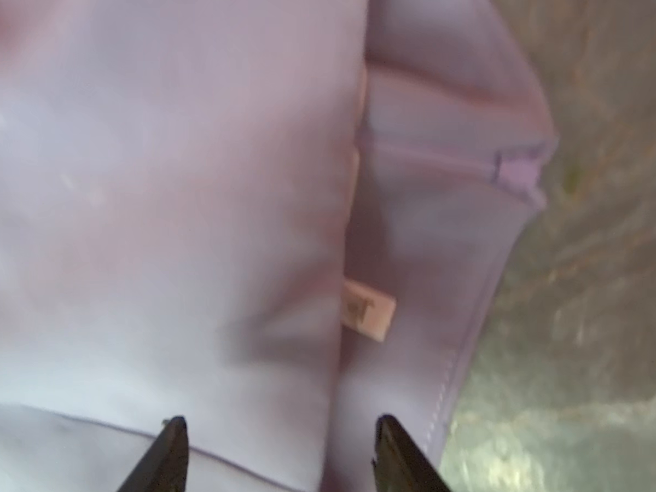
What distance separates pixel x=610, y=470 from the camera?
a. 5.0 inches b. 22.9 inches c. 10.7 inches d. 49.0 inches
a.
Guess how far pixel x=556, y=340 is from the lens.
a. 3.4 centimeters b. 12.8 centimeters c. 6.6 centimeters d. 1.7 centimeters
b.
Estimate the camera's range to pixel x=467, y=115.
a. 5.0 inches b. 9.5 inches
a.
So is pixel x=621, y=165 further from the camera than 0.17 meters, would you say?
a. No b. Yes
a.
